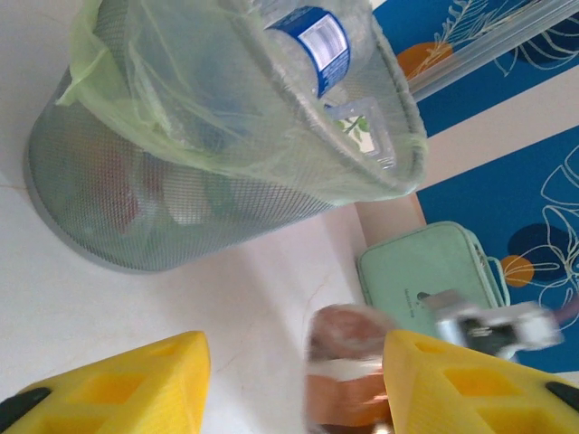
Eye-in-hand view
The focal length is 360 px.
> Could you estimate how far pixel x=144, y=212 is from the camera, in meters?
0.264 m
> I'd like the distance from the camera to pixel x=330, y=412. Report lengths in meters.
0.199 m
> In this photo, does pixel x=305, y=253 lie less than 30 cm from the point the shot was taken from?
No
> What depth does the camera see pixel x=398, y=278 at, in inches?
26.6 in
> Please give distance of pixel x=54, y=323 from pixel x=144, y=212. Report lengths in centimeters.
13.2 cm
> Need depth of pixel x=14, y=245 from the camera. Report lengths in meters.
0.294 m
